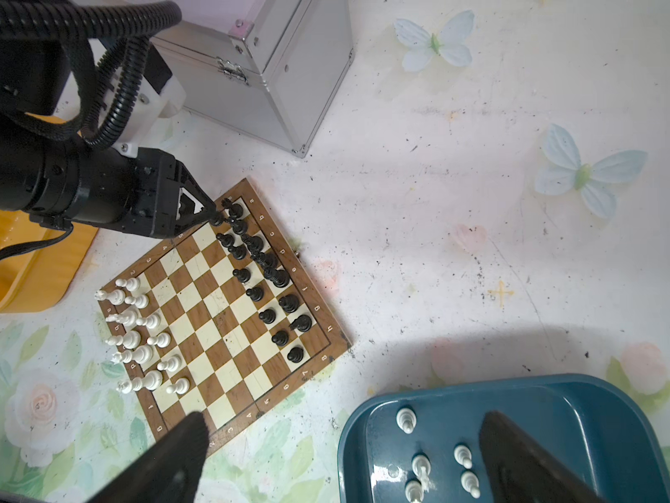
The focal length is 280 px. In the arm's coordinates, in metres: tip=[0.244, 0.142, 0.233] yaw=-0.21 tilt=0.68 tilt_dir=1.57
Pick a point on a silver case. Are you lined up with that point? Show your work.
Silver case: at (272, 103)
Spot straight below the gripper: (374, 355)
Error right in the image ≈ -0.091 m
Error up in the image ≈ 0.234 m
Image right, in the arm's axes = (cos(yaw), sin(yaw)) = (cos(-0.21), sin(-0.21)) = (0.978, -0.208)
Image up, in the arm's axes = (-sin(yaw), cos(yaw)) = (0.208, 0.978)
Move = error right × image right + error up × image up = -0.091 × (0.978, -0.208) + 0.234 × (0.208, 0.978) = (-0.040, 0.248) m
Goal = tip + move = (0.244, 0.142) + (-0.040, 0.248) = (0.204, 0.390) m
Length of the move = √((-0.040)² + 0.248²) = 0.251 m
Lined up (within 0.02 m)? 0.251 ≥ 0.02, so no
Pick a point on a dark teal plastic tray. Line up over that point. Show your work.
Dark teal plastic tray: at (579, 416)
Spot straight below the gripper: (374, 355)
Error right in the image ≈ 0.197 m
Error up in the image ≈ -0.050 m
Image right, in the arm's axes = (cos(yaw), sin(yaw)) = (cos(-0.21), sin(-0.21)) = (0.978, -0.208)
Image up, in the arm's axes = (-sin(yaw), cos(yaw)) = (0.208, 0.978)
Move = error right × image right + error up × image up = 0.197 × (0.978, -0.208) + (-0.050) × (0.208, 0.978) = (0.182, -0.090) m
Goal = tip + move = (0.244, 0.142) + (0.182, -0.090) = (0.426, 0.052) m
Length of the move = √(0.182² + (-0.090)²) = 0.203 m
Lined up before moving (within 0.02 m)? 0.203 ≥ 0.02, so no
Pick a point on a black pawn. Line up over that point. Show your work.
Black pawn: at (289, 302)
Spot straight below the gripper: (374, 355)
Error right in the image ≈ -0.088 m
Error up in the image ≈ 0.054 m
Image right, in the arm's axes = (cos(yaw), sin(yaw)) = (cos(-0.21), sin(-0.21)) = (0.978, -0.208)
Image up, in the arm's axes = (-sin(yaw), cos(yaw)) = (0.208, 0.978)
Move = error right × image right + error up × image up = -0.088 × (0.978, -0.208) + 0.054 × (0.208, 0.978) = (-0.075, 0.071) m
Goal = tip + move = (0.244, 0.142) + (-0.075, 0.071) = (0.169, 0.213) m
Length of the move = √((-0.075)² + 0.071²) = 0.103 m
Lined up before moving (within 0.02 m)? 0.103 ≥ 0.02, so no
